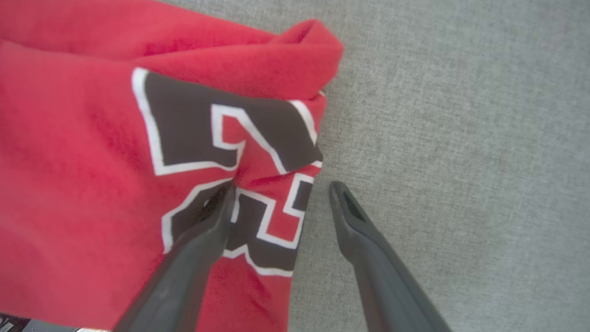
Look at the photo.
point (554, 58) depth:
102 mm.
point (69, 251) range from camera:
97 mm.
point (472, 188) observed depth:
104 mm.
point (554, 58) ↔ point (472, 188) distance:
67 mm.
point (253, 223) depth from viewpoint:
100 mm.
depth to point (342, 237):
86 mm.
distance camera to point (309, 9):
98 mm.
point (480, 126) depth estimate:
102 mm.
